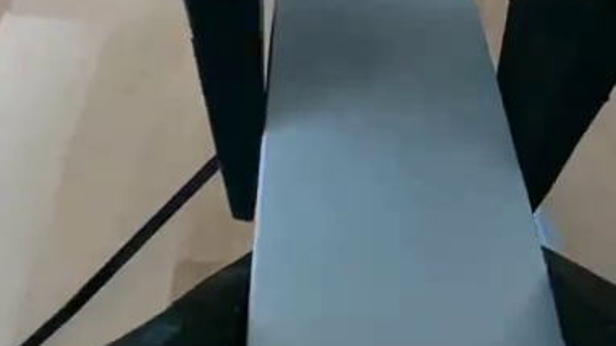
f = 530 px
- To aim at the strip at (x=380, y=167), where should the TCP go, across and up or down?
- left by 5 mm, up by 24 mm
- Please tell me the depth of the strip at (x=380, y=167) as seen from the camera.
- 93 mm
